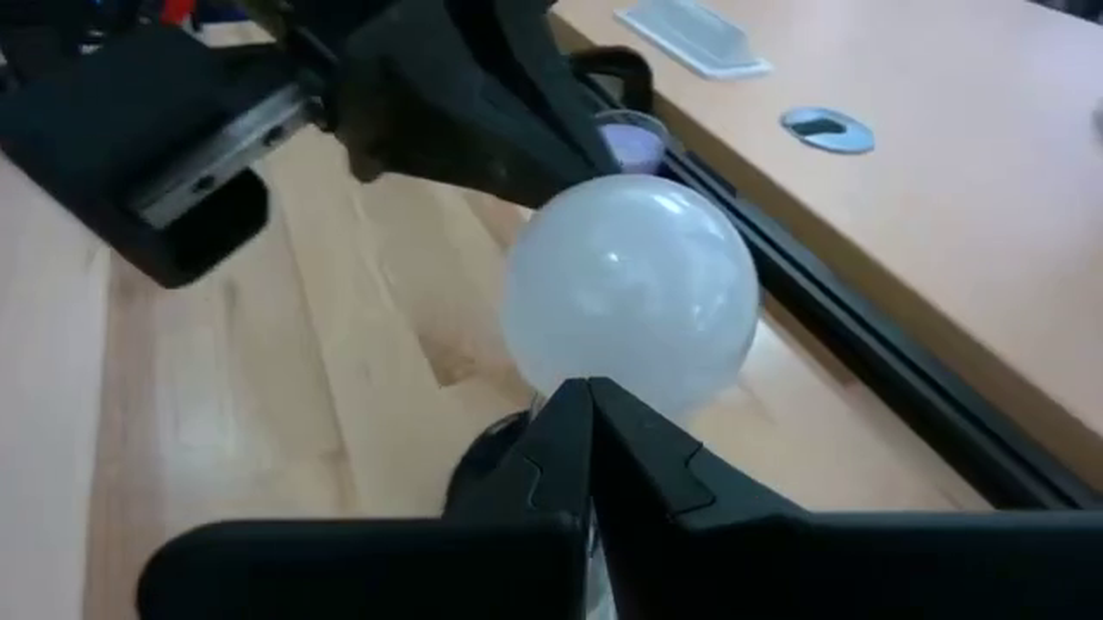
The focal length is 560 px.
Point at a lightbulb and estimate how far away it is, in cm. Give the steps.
Pixel: (629, 309)
Edges: (507, 268), (758, 315)
Apparent size = √((758 - 507)² + (315 - 268)²) = 255 px
Actual size ≈ 6.3 cm
Distance from the camera = focal length × actual size / apparent size = 560 × 6.3 / 255 = 13.8 cm
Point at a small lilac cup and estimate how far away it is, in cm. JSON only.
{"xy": [633, 131], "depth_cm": 37.4}
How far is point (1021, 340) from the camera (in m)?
0.297
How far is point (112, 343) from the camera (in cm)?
26.6
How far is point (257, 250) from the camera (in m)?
0.321
